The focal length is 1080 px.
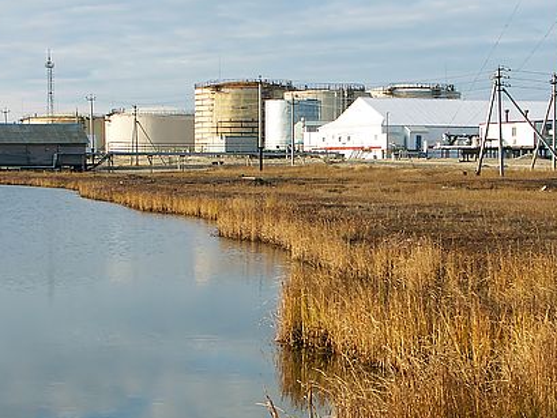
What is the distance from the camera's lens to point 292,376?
1402 cm

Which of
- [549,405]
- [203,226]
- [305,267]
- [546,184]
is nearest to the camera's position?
[549,405]

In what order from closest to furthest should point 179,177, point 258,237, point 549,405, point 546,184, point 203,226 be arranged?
point 549,405 < point 258,237 < point 203,226 < point 546,184 < point 179,177

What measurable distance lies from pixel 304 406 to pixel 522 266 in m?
4.98

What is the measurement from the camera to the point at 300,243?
2483 centimetres

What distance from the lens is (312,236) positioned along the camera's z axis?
24745 millimetres

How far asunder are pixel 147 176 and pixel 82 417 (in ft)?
217

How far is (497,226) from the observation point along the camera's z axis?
26267mm

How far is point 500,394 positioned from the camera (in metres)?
8.18

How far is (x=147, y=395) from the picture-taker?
44.0ft

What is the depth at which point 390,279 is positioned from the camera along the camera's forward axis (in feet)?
55.0

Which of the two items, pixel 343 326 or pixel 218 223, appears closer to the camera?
pixel 343 326

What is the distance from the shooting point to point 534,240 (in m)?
22.5

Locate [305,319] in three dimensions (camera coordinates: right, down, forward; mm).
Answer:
(391, 1582, 15478)

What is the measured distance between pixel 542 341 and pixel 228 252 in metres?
19.3

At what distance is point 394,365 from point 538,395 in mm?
4437

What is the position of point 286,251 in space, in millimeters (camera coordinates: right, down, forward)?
(213, 1079, 27615)

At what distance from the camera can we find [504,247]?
21.0 meters

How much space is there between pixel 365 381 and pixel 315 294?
5.88 meters

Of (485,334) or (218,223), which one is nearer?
(485,334)

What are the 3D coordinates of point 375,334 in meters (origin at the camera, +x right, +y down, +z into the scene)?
(1.22, 1.58, 13.54)

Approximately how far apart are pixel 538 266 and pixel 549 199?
2214cm

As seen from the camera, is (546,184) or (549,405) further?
(546,184)
